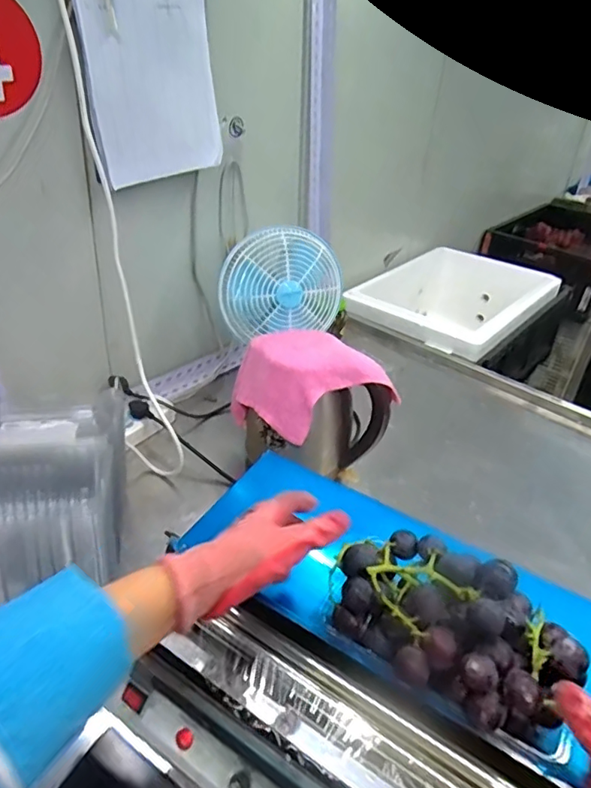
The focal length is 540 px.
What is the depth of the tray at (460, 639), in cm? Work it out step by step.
Edges: (356, 542), (582, 685)
Physical size ≈ 20.0 cm
Size in the image = √((582 − 356)² + (685 − 542)²) = 267 px
Distance from the camera = focal length × physical size / size in the image = 540 × 20.0 / 267 = 40.4 cm
